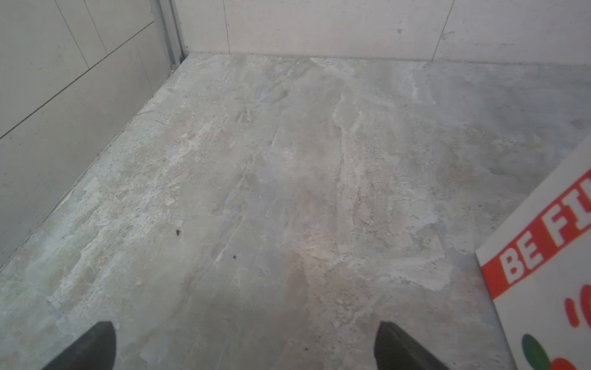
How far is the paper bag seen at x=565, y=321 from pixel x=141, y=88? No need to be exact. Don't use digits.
Four hundred sixty millimetres.
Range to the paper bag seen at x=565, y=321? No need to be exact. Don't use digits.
One hundred forty-eight millimetres.
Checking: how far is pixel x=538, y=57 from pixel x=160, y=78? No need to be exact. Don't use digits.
Five hundred twenty-eight millimetres.
